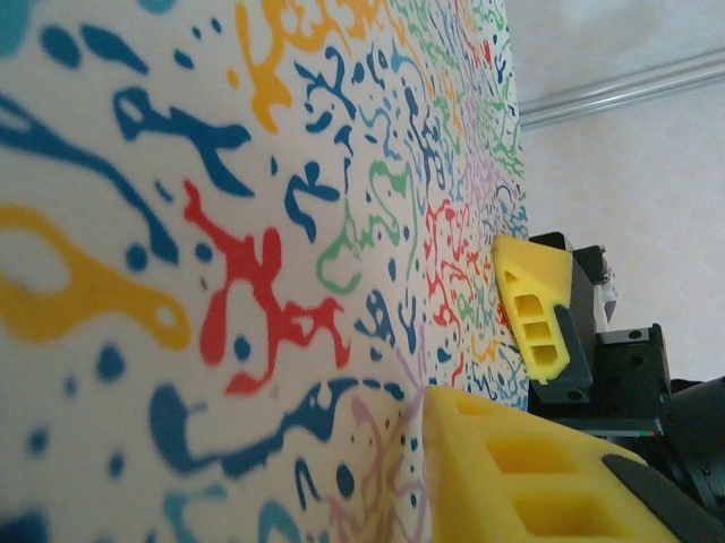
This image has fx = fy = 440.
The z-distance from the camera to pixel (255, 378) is 6.1 cm.
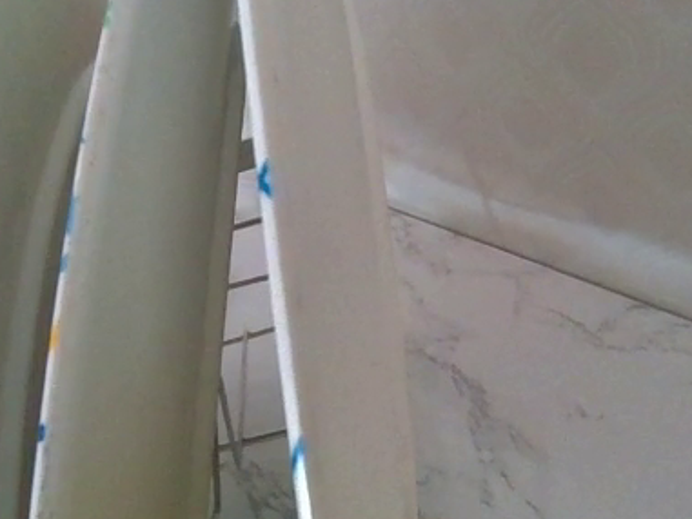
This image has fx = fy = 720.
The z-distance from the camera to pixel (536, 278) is 34.4 cm.
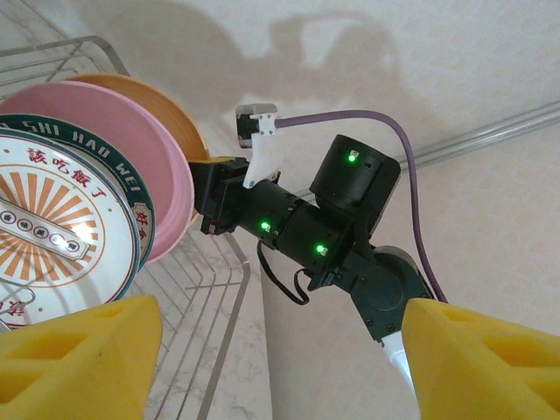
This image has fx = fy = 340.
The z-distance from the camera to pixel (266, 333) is 84.8 cm.
